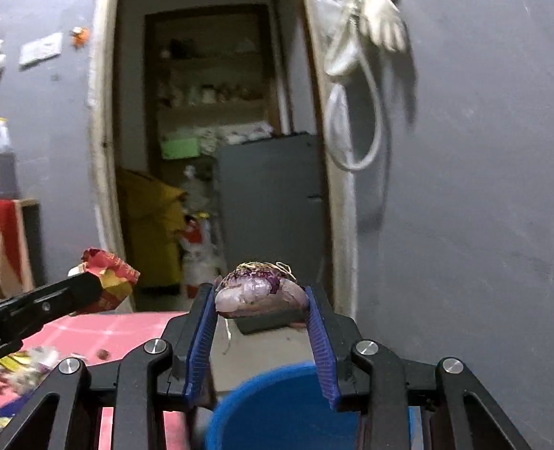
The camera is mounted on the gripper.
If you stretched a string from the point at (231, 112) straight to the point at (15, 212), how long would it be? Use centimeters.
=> Estimated: 169.2 centimeters.
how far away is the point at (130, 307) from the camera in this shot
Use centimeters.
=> Maybe 82.0 centimeters.
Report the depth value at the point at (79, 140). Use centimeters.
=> The camera is 68.9 centimeters from the point at (79, 140).
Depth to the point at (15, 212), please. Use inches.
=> The camera is 21.3 inches from the point at (15, 212).
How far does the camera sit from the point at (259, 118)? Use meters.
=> About 2.041 meters from the camera.
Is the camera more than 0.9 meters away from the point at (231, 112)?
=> Yes
